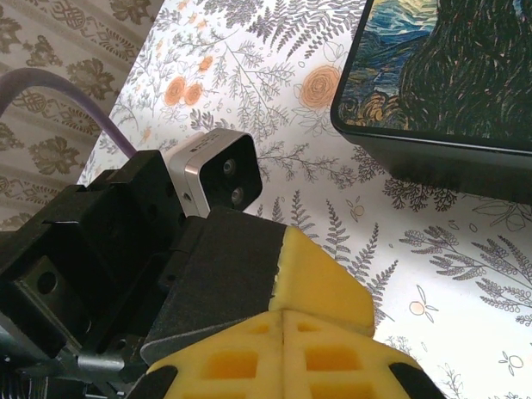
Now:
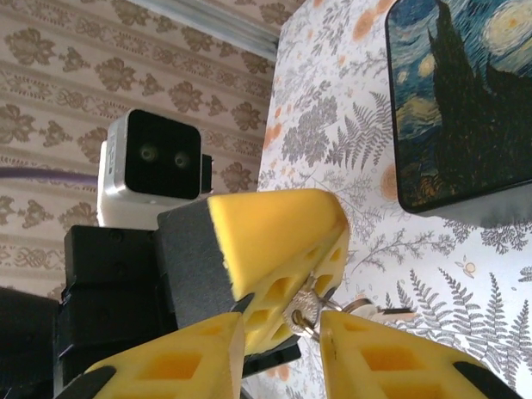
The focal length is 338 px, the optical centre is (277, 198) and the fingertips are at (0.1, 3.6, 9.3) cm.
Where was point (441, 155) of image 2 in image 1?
[412, 73]
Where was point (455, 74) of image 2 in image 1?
out of view
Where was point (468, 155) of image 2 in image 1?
[448, 87]
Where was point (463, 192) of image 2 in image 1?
[418, 131]
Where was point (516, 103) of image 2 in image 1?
out of view
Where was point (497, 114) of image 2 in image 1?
[511, 48]
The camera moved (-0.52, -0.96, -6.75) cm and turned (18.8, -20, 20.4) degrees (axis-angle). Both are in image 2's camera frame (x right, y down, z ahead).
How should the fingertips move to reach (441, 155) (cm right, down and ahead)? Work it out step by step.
Match in image 1: (412, 73)
Lens distortion: small
Corrected for the turn = (412, 73) rotated by (-18.8, 20, -20.4) degrees = (511, 111)
Parallax in x = 511 - 441 = 70 px
Pixels from centre = 511 - 277 = 234 px
Depth = (focal length × move right - pixels from centre × move ahead) / parallax = (338 × (-0.52) - 234 × (-6.75)) / 70 = (-175.76 - (-1579.5)) / 70 = 1403.74 / 70 = 20.1 cm
Right of the camera = (x - centre x) × depth / focal length = (441 - 277) × 20.1 / 338 = 9.8 cm
Down from the camera = (y - centre y) × depth / focal length = (155 - 198) × 20.1 / 338 = -2.6 cm
Offset = (right, down, depth) - fingertips = (9.8, -2.6, 20.1) - (0.1, 3.6, 9.3) = (9.7, -6.2, 10.8) cm
Would the fingertips close on that exact spot? no
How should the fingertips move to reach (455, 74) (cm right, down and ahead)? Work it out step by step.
Match in image 1: out of view, so can't triangulate
Estimated depth ≈ 20.5 cm
Right of the camera = (x - centre x) × depth / focal length = (455 - 277) × 20.5 / 338 = 10.8 cm
Down from the camera = (y - centre y) × depth / focal length = (74 - 198) × 20.5 / 338 = -7.5 cm
Offset = (right, down, depth) - fingertips = (10.8, -7.5, 20.5) - (0.1, 3.6, 9.3) = (10.7, -11.1, 11.2) cm
Would the fingertips close on that exact spot? no
